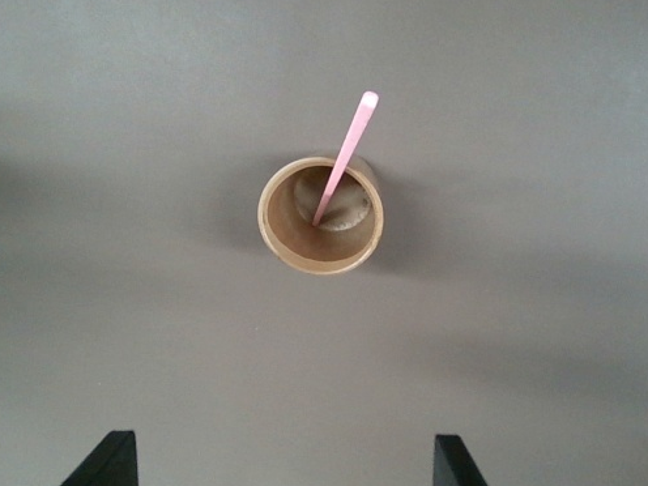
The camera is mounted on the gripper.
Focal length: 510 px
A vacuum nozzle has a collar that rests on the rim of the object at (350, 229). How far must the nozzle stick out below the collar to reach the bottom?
115 mm
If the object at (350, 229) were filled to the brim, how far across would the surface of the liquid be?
74 mm
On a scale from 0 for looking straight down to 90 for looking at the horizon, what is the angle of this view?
14 deg
